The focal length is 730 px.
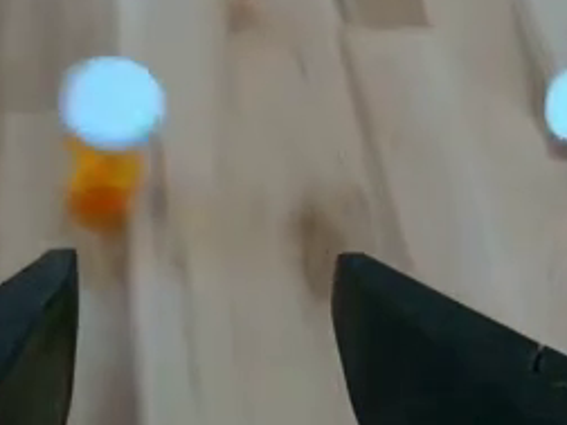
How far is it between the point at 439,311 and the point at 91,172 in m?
0.148

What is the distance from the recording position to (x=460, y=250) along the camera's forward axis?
27.1 centimetres

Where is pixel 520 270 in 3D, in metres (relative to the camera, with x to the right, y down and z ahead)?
(0.081, 0.020, 0.274)

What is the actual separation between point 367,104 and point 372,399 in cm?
20.4

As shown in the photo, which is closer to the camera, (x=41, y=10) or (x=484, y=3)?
(x=41, y=10)

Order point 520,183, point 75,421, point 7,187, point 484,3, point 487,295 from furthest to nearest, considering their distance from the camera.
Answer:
point 484,3
point 520,183
point 487,295
point 7,187
point 75,421

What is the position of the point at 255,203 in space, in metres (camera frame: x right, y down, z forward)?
(-0.011, -0.003, 0.257)

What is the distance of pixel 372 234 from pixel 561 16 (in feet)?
0.489

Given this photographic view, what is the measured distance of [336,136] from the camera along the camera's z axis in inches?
10.97

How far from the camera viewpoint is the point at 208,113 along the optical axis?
0.268 m

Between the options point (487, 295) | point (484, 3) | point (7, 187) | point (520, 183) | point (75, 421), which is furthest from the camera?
point (484, 3)

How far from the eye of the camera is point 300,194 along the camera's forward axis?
0.865 feet

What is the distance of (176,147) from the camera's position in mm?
258

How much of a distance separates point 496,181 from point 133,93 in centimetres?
15.4

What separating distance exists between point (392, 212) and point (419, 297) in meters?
0.178

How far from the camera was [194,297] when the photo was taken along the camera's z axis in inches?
9.30

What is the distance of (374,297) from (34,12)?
22.1 centimetres

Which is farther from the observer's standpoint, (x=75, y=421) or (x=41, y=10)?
(x=41, y=10)

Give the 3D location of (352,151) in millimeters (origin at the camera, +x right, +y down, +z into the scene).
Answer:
(24, -23, 278)

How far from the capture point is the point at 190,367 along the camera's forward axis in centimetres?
22.7

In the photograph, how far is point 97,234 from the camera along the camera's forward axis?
236 millimetres

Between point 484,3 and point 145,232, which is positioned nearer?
point 145,232

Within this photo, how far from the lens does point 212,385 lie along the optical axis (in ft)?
0.742
